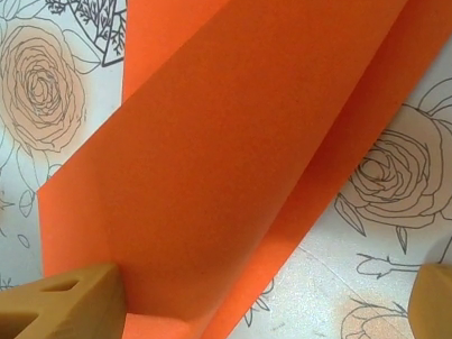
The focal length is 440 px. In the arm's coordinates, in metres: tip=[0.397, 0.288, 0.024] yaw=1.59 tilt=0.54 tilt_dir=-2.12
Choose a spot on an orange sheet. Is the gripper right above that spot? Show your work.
Orange sheet: pixel (153, 198)
Spot straight below the gripper: (295, 261)
Gap right in the picture ≈ -0.020 m
Gap up in the picture ≈ 0.020 m
Picture right, in the arm's axes = (cos(yaw), sin(yaw)) = (cos(1.59), sin(1.59)) = (-0.019, 1.000)
Picture up, in the arm's axes = (-sin(yaw), cos(yaw)) = (-1.000, -0.019)
Move = gap right × picture right + gap up × picture up = -0.020 × (-0.019, 1.000) + 0.020 × (-1.000, -0.019) = (-0.020, -0.020) m
Goal = tip + move = (0.397, 0.288) + (-0.020, -0.020) = (0.377, 0.268) m
Length of the move = √((-0.020)² + (-0.020)²) = 0.028 m
Lined up (within 0.02 m)? 0.028 ≥ 0.02, so no
